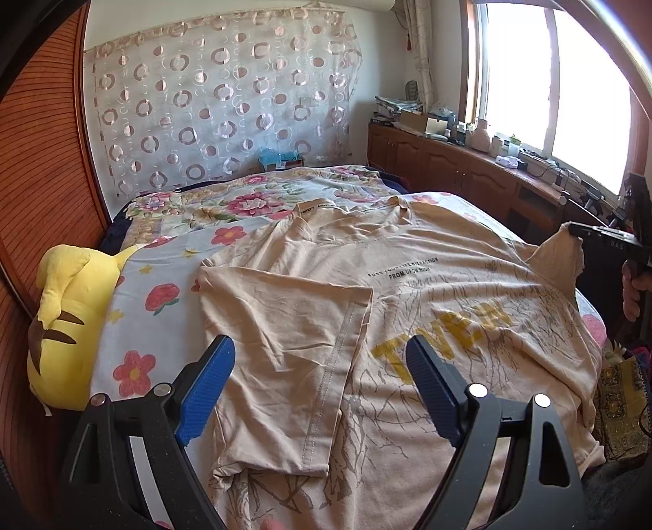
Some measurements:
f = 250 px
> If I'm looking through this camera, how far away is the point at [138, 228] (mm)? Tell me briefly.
The point at [138, 228] is at a depth of 829 mm.
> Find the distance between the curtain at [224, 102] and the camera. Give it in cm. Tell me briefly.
From where the picture was taken, the curtain at [224, 102] is about 144.3 cm away.
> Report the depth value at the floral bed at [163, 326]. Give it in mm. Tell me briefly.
The floral bed at [163, 326] has a depth from the camera of 224 mm.
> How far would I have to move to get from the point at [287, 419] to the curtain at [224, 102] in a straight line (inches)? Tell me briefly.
A string stretched from the point at [287, 419] to the curtain at [224, 102] would measure 78.6 in.
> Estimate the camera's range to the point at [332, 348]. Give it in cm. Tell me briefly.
Along the camera's viewing axis, the point at [332, 348] is 20.2 cm out.
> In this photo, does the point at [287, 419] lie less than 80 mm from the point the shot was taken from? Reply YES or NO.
NO
